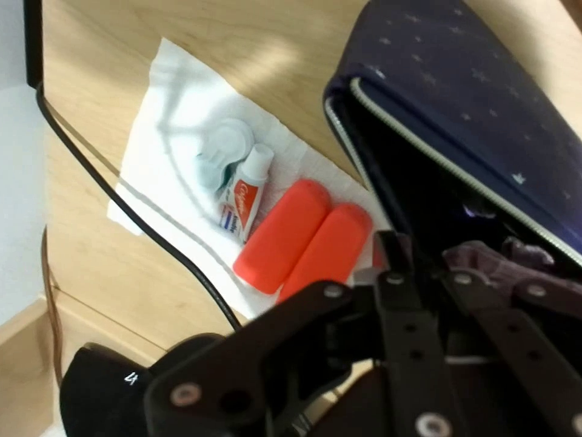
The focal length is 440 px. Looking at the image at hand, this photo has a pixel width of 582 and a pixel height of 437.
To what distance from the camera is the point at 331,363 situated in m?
0.12

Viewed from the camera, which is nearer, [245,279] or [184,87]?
[184,87]

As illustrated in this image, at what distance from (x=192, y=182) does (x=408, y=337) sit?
300 millimetres

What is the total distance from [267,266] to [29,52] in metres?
1.26

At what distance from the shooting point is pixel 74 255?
1.575ft

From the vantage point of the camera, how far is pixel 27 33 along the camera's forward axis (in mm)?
1250

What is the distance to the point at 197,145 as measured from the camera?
0.35m

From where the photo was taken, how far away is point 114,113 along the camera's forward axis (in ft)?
1.22

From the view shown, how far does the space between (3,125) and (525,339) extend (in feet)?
4.47

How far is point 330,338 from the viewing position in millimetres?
120

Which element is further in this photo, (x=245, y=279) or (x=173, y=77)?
(x=245, y=279)

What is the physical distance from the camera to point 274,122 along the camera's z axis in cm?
31.7

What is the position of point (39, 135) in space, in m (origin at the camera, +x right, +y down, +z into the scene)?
(-0.644, -0.215, 1.202)

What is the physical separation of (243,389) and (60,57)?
0.36 m

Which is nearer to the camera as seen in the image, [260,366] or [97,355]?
[260,366]

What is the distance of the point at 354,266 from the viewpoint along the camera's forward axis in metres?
0.34

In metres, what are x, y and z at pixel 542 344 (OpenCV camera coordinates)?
(0.053, 0.027, 0.090)

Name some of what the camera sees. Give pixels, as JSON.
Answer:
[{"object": "blue bag", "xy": [487, 121]}]
